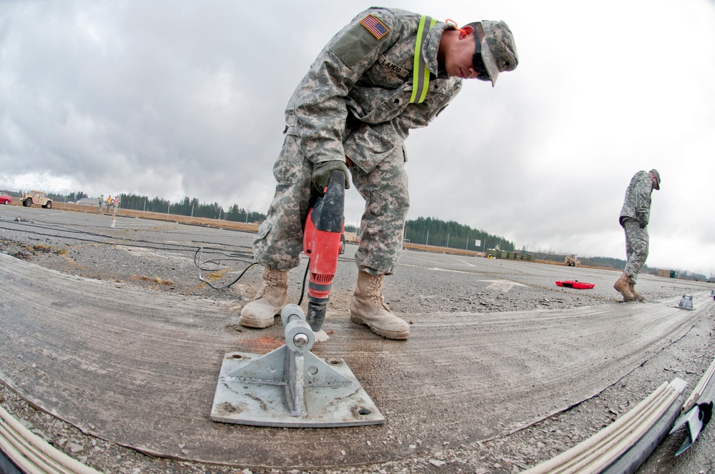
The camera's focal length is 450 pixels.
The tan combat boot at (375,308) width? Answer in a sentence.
The tan combat boot at (375,308) is roughly 0.13 metres across.
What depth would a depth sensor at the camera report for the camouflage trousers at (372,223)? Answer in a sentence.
In camera coordinates, the camouflage trousers at (372,223) has a depth of 1.66 metres.
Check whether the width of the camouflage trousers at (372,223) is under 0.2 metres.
No
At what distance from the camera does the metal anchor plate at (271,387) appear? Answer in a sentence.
The camera sees the metal anchor plate at (271,387) at a depth of 0.97 metres.
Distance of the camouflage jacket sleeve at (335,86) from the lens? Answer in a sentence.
From the lens, the camouflage jacket sleeve at (335,86) is about 1.44 metres away.
